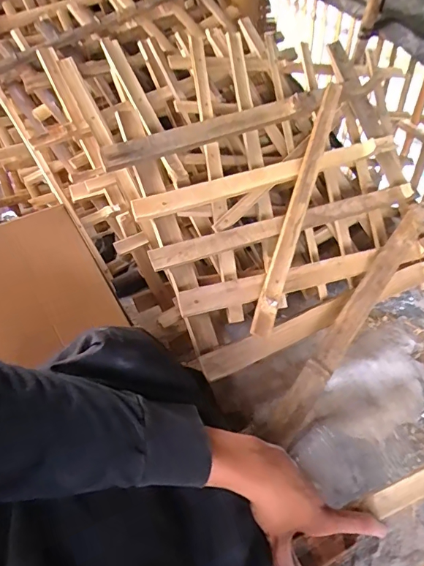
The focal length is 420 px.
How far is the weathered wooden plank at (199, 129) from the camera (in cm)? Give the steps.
Endpoints: (103, 160), (298, 106)
Physical span ≈ 33.9 cm
Apparent span = √((298 − 103)² + (160 − 106)²) = 202 px
Distance = focal length × physical span ÷ apparent span = 420 × 33.9 ÷ 202 = 70.5 cm
